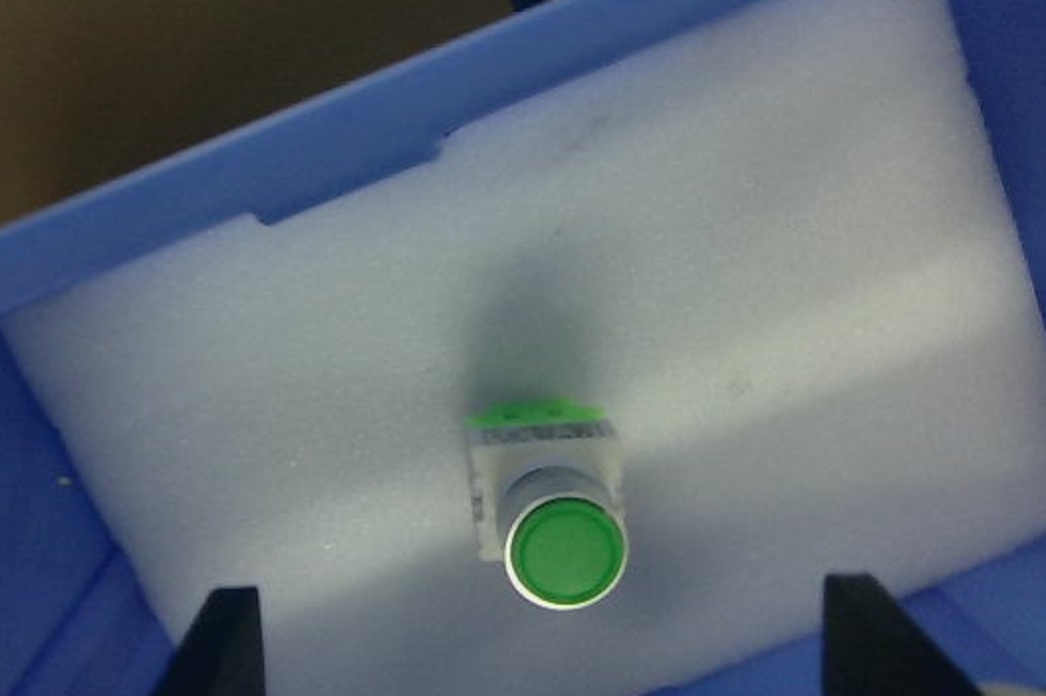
Tell me if the button would slide into a 0.061 m opening without touching the sides.

Yes

which one closer to camera, the button or the blue bin? Tell me briefly.

Closer: the blue bin

